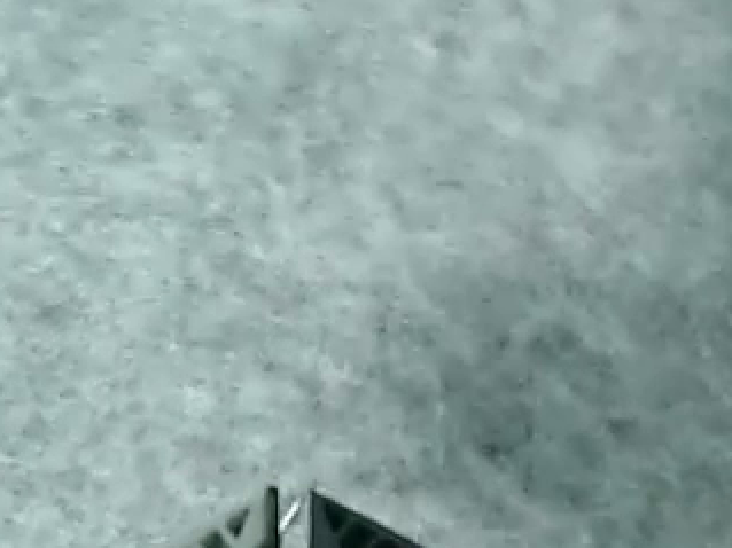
Q: Camera-to-spot at (x=714, y=363) range in mm? Reply in plain English.
A: Roughly 135 mm from the viewpoint.
Q: Now find how far the spot at (x=476, y=102) is from the spot at (x=494, y=519). Measure in mm. Reply in plain English.
A: Best guess: 57 mm.
Q: how far away is the spot at (x=723, y=193) from the camera in this shot
Measure in mm. Reply in plain English.
A: 137 mm, roughly.
Q: Camera distance of the spot at (x=494, y=519) in mm? Reply in plain English.
A: Close to 136 mm.
Q: How far away from the viewer does the spot at (x=434, y=381) sit in mm? Reply in plain English.
A: The camera is 139 mm from the spot at (x=434, y=381).
Q: The spot at (x=476, y=102) — depth in mm? Reply in plain English.
A: Its depth is about 144 mm.
Q: Given 200 mm, is the spot at (x=717, y=255) nearer the camera than that?
A: yes
